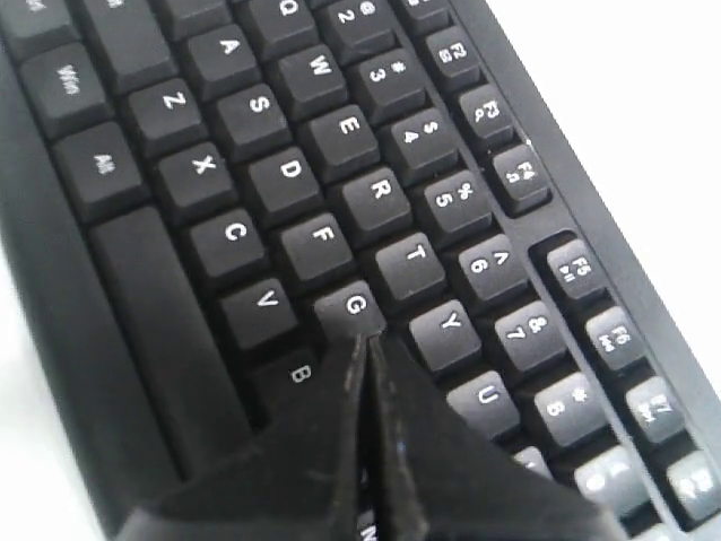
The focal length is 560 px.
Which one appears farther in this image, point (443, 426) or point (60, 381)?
point (60, 381)

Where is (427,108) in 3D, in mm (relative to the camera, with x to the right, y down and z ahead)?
(18, -43, 145)

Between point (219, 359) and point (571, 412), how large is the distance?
0.083m

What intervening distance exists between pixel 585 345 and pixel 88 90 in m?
0.138

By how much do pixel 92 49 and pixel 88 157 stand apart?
3.0 cm

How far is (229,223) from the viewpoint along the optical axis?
0.441 feet

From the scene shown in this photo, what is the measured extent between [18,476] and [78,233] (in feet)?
0.197

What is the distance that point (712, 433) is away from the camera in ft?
0.458

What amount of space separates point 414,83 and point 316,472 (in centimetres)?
11.1

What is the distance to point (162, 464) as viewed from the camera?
0.126 metres

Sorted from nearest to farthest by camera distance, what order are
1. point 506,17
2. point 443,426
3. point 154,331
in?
point 443,426 → point 154,331 → point 506,17

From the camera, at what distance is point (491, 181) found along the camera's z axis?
0.146 meters

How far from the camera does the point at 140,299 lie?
13.0 centimetres

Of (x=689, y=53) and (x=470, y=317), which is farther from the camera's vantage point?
(x=689, y=53)

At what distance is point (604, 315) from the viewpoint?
139 mm

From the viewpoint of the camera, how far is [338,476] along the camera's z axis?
64 mm

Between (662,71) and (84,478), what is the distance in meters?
0.205

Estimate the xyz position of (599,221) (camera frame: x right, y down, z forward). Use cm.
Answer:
(6.3, -1.3, 14.7)

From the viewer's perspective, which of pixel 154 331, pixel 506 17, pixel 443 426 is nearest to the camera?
pixel 443 426

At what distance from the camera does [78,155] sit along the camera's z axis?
13.4 cm

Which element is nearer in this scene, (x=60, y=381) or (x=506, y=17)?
(x=60, y=381)

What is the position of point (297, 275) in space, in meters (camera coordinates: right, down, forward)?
(-0.015, 0.001, 0.134)

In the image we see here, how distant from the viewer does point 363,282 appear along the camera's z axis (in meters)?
0.135
